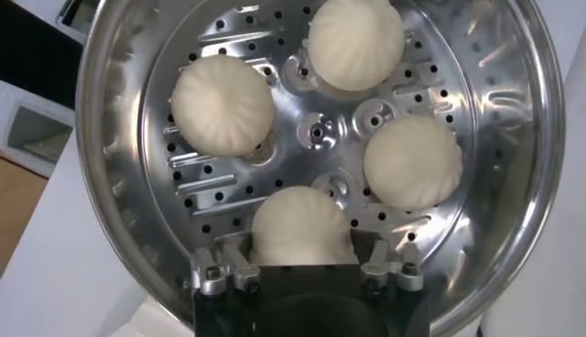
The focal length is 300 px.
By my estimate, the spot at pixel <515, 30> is 7.8 inches from the camera.
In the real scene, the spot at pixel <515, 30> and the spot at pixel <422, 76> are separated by 2.6 inches, point to point.
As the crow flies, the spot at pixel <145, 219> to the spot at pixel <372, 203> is 6.7 inches.
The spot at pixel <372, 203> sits 9.5 inches from the camera.
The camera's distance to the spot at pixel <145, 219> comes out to 8.3 inches.
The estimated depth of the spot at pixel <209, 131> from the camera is 8.2 inches.
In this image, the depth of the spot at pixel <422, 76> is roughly 9.7 inches.
